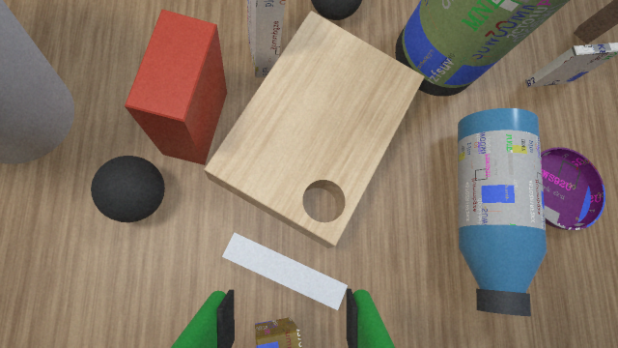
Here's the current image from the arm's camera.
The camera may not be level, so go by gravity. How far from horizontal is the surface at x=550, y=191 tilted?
~0 deg.
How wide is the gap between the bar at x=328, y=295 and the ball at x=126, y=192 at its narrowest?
~4.8 cm.
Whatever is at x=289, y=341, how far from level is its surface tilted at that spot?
~0 deg.
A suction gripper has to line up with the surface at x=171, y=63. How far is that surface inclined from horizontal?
~0 deg.
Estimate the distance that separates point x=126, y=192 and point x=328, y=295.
~13.5 cm.
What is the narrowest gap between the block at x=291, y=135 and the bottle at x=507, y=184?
~3.6 cm.
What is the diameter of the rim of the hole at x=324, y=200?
~2.7 cm.
